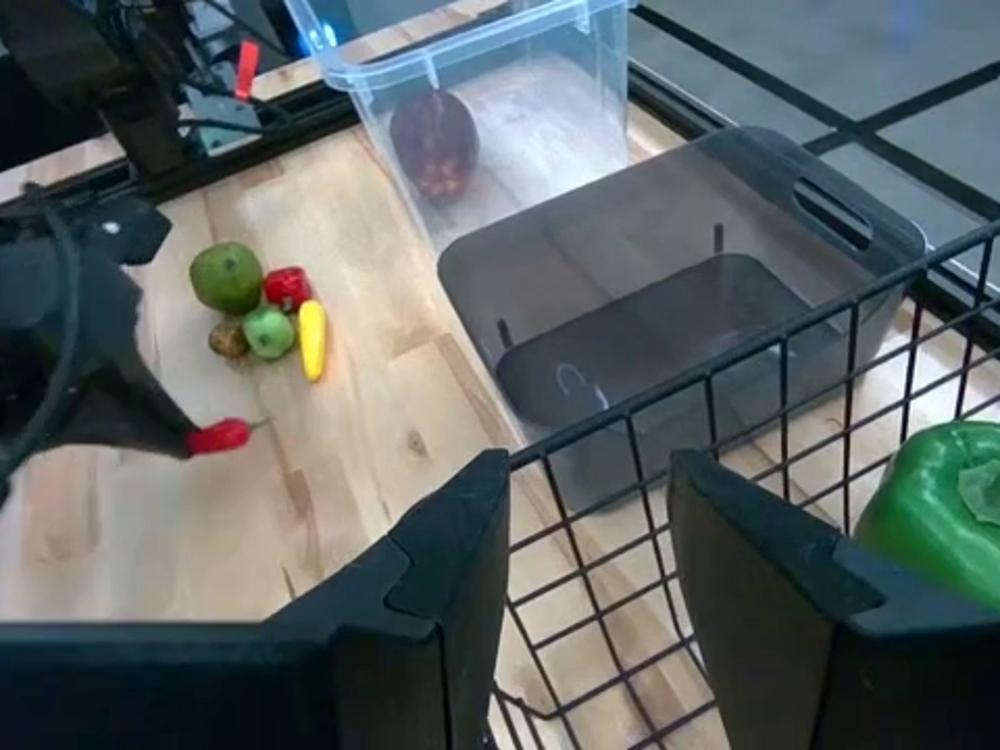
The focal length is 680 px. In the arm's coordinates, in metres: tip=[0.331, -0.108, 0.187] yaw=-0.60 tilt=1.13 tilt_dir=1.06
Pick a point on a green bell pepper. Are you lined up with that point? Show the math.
Green bell pepper: at (992, 511)
Where the gripper would land if lowered straight down: below the picture
Error right in the picture ≈ 0.114 m
Error up in the picture ≈ 0.054 m
Picture right, in the arm's axes = (cos(yaw), sin(yaw)) = (cos(-0.60), sin(-0.60)) = (0.825, -0.565)
Picture up, in the arm's axes = (-sin(yaw), cos(yaw)) = (0.565, 0.825)
Move = error right * picture right + error up * picture up = 0.114 * (0.825, -0.565) + 0.054 * (0.565, 0.825) = (0.125, -0.020) m
Goal = tip + move = (0.331, -0.108) + (0.125, -0.020) = (0.456, -0.128) m
Length of the move = sqrt(0.125^2 + (-0.020)^2) = 0.127 m
Lined up (within 0.02 m)? 0.127 >= 0.02, so no
